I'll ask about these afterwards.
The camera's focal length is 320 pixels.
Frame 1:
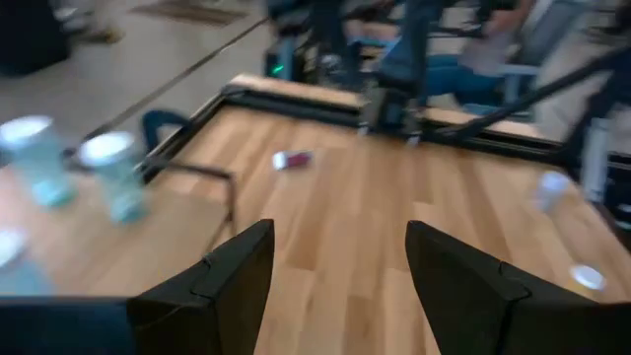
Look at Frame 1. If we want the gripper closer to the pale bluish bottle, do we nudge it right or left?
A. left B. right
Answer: A
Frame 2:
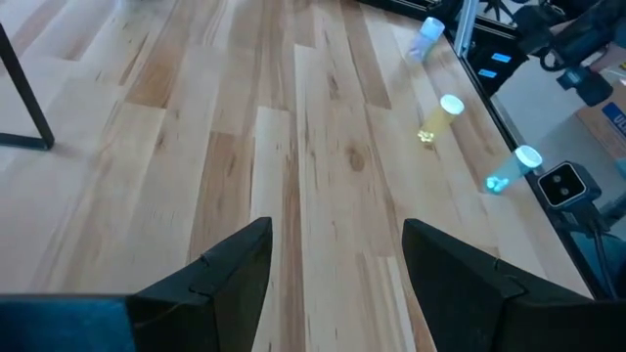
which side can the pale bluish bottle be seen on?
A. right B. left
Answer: A
